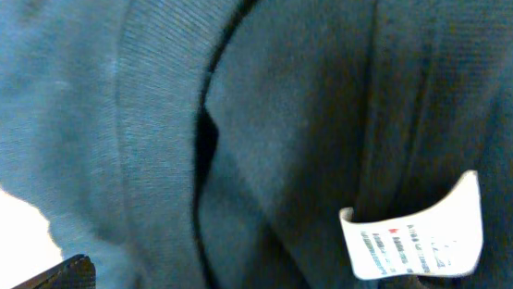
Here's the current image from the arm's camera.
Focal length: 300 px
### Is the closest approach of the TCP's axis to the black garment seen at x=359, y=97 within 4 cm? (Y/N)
N

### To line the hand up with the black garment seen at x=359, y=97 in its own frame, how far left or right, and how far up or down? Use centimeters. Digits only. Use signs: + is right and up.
[3.4, 5.3]

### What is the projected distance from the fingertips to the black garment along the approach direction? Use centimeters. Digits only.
1.3

